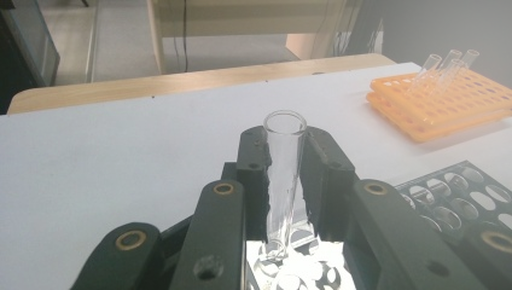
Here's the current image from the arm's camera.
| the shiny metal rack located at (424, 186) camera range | 221 millimetres |
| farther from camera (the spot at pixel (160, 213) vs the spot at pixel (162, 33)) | the spot at pixel (162, 33) |
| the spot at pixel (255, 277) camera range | 148 millimetres |
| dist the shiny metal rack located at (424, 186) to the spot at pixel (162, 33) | 1528 millimetres |
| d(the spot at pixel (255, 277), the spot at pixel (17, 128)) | 356 millimetres |
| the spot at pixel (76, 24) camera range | 2379 millimetres |
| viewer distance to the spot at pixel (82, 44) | 2088 millimetres |
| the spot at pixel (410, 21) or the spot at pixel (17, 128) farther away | the spot at pixel (410, 21) |
